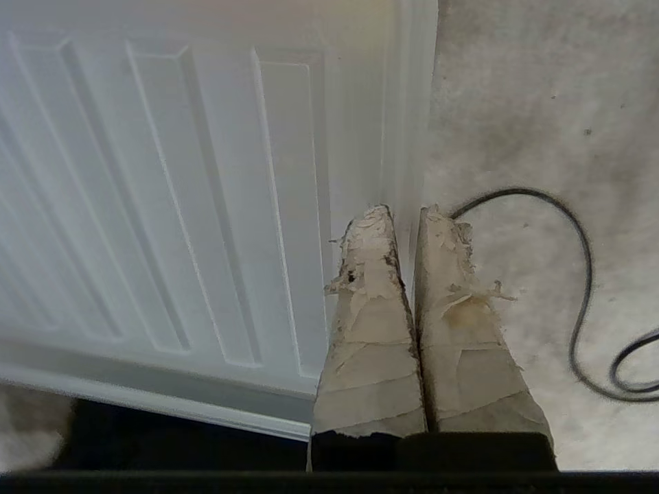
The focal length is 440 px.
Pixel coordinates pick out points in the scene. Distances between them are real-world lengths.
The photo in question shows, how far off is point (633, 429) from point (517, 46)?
0.553m

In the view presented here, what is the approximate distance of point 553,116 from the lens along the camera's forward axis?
1.413 ft

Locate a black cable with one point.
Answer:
(589, 274)

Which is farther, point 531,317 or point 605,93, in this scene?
point 531,317

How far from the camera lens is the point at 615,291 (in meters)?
0.498

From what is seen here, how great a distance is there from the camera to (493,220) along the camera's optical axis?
0.474 metres

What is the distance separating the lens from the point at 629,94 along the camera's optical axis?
41.8cm

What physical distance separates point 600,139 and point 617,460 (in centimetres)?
49.3

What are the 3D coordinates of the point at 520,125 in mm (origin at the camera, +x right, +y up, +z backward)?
(195, 124, -436)

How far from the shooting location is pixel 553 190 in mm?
458

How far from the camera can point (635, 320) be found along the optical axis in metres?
0.516

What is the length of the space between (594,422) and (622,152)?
386 mm

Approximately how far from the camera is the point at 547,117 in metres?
0.432

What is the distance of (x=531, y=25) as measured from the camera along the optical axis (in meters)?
0.403

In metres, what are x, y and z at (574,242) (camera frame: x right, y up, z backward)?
(0.277, 0.005, -0.477)

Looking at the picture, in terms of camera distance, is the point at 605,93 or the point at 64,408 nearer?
the point at 605,93

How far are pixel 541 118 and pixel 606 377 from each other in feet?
1.190
